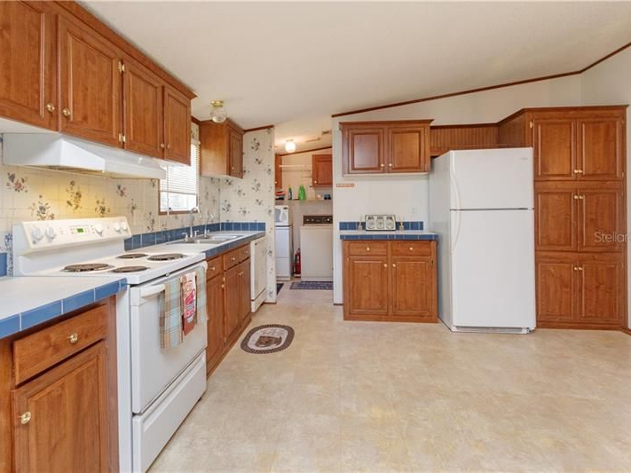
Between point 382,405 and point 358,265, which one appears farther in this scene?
point 358,265

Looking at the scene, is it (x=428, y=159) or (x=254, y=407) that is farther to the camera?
(x=428, y=159)

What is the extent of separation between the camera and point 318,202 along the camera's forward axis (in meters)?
6.64

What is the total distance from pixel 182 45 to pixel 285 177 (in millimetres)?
4737

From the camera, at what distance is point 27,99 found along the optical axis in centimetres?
126

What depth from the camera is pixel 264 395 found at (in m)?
2.22

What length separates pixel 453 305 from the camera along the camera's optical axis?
3467 mm

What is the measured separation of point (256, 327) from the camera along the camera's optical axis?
3.58 meters

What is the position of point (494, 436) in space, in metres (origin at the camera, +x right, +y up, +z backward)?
(0.94, -1.05, -1.85)

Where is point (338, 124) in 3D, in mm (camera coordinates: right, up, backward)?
(291, 1434, -4427)

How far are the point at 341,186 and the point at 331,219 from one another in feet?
7.08

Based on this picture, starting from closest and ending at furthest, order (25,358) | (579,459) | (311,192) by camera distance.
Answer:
(25,358) < (579,459) < (311,192)

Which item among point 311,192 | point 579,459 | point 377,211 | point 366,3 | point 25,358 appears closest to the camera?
point 25,358

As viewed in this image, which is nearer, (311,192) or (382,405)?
(382,405)

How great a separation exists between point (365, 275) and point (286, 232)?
2.46 m

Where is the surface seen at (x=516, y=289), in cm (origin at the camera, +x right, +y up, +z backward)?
(193, -51, -340)

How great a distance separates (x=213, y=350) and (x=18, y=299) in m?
1.62

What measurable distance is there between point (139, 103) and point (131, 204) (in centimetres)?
79

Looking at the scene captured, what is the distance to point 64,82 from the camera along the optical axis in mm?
1425

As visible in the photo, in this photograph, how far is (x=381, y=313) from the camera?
3.79 metres

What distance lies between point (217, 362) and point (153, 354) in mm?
1164

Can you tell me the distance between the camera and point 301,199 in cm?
656

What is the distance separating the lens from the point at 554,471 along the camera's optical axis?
5.26 feet
